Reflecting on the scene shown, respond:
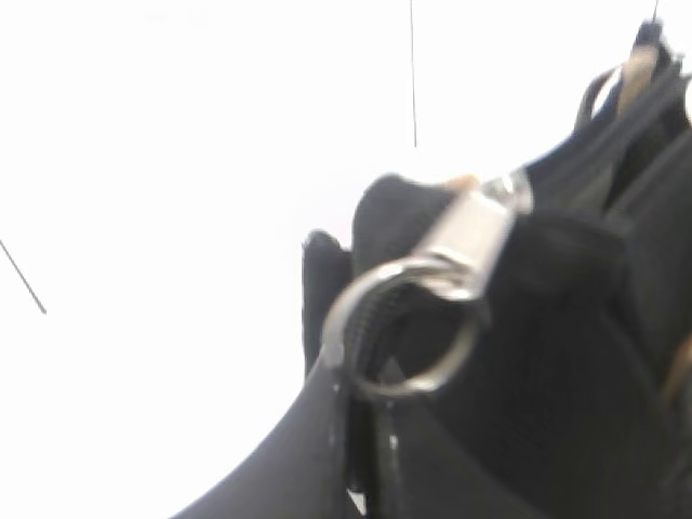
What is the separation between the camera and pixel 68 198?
419 millimetres

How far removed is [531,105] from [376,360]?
0.602 m

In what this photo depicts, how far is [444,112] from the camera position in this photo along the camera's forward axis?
0.585m

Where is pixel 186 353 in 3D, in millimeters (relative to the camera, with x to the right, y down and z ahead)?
(-120, 79, 390)

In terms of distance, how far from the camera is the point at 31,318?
16.57 inches

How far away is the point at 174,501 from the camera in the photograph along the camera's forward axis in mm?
300

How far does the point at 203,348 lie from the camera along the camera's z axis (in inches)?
15.50

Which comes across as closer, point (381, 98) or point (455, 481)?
point (455, 481)

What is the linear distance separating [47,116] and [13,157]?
38 mm

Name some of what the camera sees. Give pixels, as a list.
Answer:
- bag (562, 325)

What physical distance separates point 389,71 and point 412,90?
0.038m

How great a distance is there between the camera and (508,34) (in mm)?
577

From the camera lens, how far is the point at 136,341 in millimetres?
397

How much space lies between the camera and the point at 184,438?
33.3 centimetres

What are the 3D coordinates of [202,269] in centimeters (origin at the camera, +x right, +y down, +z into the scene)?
(-12.9, 2.2, 46.6)

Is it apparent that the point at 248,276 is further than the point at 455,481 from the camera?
Yes

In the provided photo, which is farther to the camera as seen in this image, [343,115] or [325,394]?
[343,115]

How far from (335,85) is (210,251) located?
0.630ft
